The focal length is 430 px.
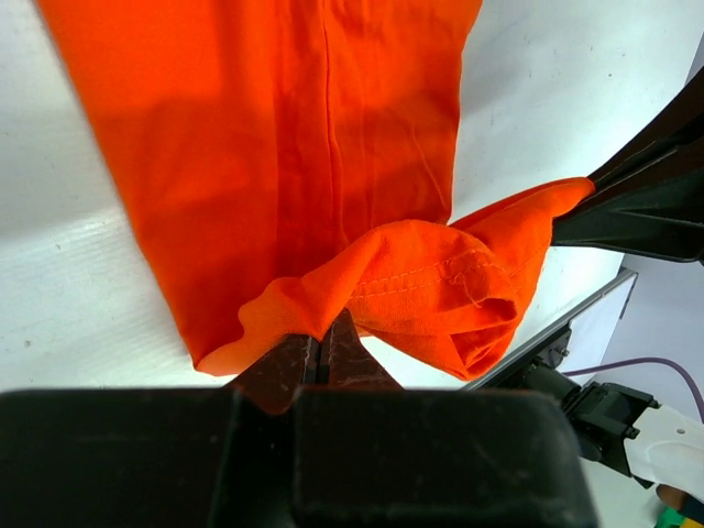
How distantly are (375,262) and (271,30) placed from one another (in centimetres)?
11.7

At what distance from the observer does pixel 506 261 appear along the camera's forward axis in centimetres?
17.3

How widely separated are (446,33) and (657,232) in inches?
6.15

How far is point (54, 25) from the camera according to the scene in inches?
5.70

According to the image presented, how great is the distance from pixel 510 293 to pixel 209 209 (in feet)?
0.450

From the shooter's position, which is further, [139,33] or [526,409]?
[139,33]

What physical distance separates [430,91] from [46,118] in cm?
19.7

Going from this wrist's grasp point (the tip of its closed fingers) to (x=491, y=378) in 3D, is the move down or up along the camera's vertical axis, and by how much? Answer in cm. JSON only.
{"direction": "down", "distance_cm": 11.4}

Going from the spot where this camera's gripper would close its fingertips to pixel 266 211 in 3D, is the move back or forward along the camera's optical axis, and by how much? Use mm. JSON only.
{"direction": "forward", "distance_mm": 73}

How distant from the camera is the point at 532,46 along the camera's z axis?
0.305m

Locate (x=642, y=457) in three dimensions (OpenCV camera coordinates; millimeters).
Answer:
(295, 186, 421)

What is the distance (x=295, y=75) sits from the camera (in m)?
0.198

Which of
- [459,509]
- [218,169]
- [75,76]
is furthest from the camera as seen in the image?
[218,169]

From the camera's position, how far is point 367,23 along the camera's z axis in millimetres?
211

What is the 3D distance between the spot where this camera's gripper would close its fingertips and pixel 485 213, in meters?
0.092

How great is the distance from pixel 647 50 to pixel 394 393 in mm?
521

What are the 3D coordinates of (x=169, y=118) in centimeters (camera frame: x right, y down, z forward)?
(-7.1, -6.1, 17.6)

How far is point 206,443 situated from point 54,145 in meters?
0.170

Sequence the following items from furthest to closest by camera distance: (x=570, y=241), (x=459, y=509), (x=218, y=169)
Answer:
(x=570, y=241), (x=218, y=169), (x=459, y=509)

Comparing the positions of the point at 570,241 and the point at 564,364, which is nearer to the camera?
the point at 570,241

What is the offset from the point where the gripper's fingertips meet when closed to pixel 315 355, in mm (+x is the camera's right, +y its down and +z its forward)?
(-1, 4, -48)

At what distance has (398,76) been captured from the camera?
23.8cm

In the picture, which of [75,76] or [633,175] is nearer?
[75,76]

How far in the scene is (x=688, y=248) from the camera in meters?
0.216

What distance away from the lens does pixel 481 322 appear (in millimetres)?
159

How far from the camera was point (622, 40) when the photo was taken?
37.3cm

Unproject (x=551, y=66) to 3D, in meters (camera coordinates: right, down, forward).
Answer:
(0.160, -0.155, 0.328)
